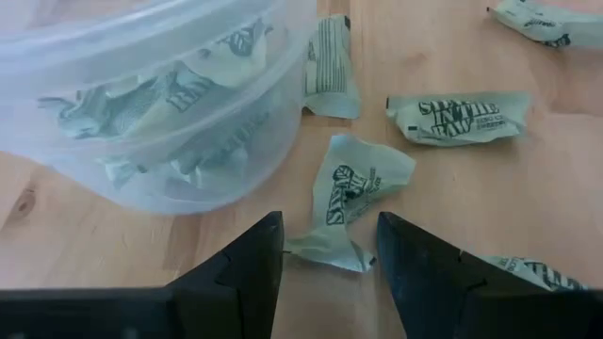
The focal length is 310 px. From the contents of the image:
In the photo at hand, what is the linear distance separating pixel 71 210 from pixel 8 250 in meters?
0.023

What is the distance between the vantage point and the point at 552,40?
149 millimetres

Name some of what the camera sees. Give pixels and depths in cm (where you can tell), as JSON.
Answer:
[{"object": "cup", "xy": [142, 104]}, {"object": "table", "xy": [528, 189], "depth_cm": 11.6}, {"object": "crumpled packet", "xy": [350, 192], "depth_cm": 11.1}]

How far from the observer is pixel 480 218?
0.364 feet

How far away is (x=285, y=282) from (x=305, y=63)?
94 millimetres

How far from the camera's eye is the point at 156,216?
0.373 feet

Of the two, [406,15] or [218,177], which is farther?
[406,15]

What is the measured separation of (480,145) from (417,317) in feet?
0.265

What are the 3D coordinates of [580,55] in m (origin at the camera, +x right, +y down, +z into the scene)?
(0.136, -0.058, 0.148)

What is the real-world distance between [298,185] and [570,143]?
11.4cm

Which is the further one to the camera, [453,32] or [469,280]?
[453,32]

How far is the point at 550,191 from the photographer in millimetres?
116

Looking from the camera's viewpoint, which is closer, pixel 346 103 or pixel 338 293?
pixel 338 293

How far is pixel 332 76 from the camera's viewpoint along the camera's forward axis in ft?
0.457

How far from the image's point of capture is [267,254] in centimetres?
7.8

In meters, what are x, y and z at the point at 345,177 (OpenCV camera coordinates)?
(0.015, 0.002, 0.114)

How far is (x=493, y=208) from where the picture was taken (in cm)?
11.3

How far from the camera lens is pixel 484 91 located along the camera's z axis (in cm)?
13.1
